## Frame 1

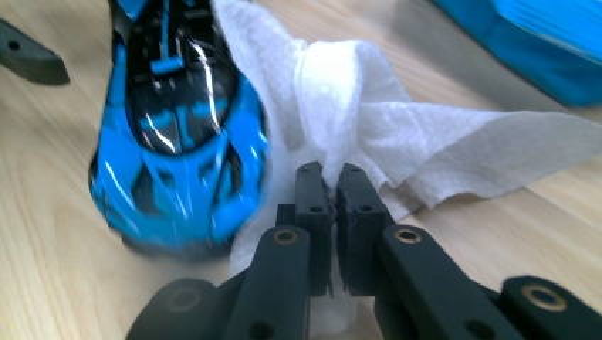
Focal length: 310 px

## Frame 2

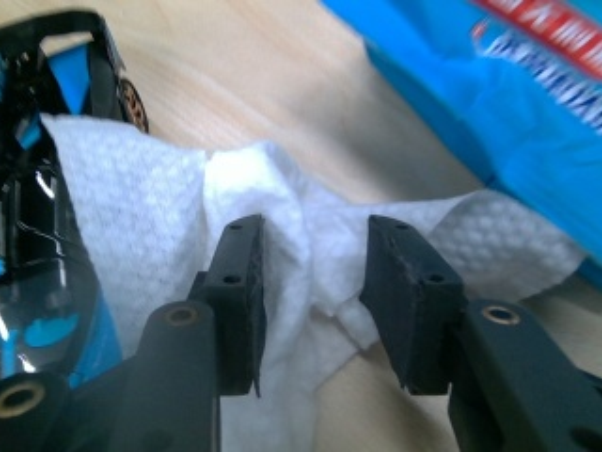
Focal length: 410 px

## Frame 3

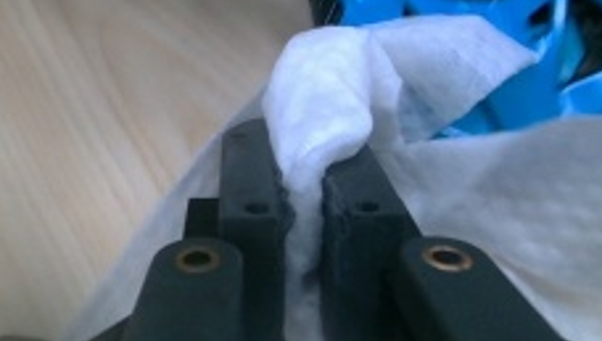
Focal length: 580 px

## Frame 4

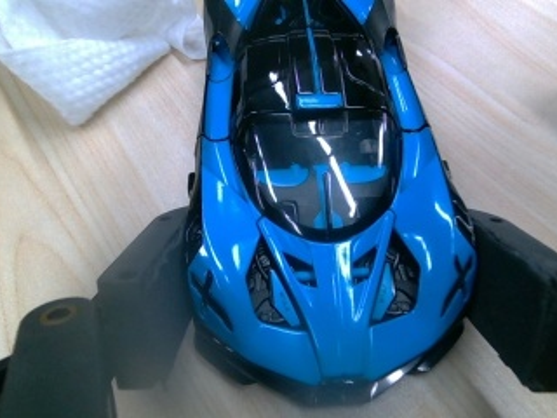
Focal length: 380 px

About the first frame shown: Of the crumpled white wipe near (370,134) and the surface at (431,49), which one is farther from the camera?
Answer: The surface at (431,49) is farther.
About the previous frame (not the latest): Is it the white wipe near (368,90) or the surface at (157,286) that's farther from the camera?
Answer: Looks like the white wipe near (368,90).
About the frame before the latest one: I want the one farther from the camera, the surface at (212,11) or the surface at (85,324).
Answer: The farther one is the surface at (212,11).
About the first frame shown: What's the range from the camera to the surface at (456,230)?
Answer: Approximately 4.2 inches.
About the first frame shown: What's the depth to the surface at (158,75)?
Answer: Approximately 4.5 inches.
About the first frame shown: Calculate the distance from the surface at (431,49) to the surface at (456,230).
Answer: About 3.4 inches apart.
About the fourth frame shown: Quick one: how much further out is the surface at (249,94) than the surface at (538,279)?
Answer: The gap is 0.9 inches.
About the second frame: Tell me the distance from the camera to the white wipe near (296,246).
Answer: 3.5 inches or so.
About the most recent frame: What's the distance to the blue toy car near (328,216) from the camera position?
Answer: Somewhere near 3.3 inches.
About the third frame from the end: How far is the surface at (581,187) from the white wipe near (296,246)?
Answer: 2.4 inches
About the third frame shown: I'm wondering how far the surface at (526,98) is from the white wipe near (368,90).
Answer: The distance is about 1.0 inches.
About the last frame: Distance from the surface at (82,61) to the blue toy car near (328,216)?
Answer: That's roughly 4.4 inches.
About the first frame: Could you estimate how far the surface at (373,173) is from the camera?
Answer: Somewhere near 3.8 inches.
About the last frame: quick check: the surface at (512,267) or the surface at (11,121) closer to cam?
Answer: Going with the surface at (512,267).
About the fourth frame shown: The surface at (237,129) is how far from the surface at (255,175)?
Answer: Close to 0.5 inches.
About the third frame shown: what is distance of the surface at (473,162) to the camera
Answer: Approximately 3.8 inches.
